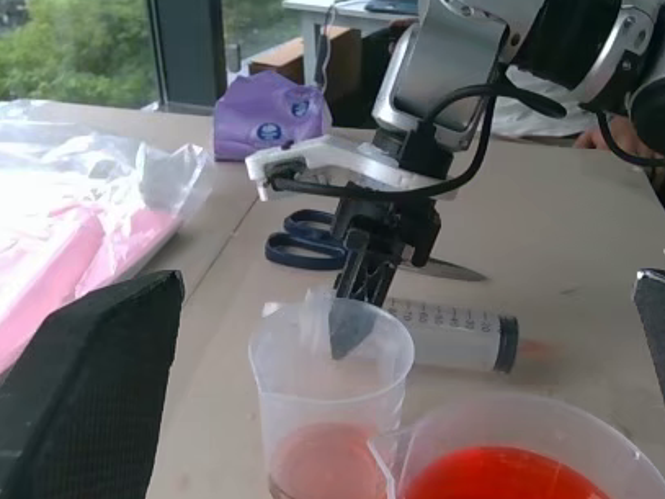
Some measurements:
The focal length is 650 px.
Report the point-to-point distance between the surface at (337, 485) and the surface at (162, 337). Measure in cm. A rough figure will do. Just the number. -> 23
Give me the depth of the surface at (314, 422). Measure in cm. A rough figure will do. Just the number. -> 28
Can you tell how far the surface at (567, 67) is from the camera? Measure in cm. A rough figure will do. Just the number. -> 33
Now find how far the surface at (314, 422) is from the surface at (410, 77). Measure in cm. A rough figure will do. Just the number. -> 17
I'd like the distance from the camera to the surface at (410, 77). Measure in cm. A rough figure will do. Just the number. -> 32
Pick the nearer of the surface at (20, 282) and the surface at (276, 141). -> surface at (20, 282)
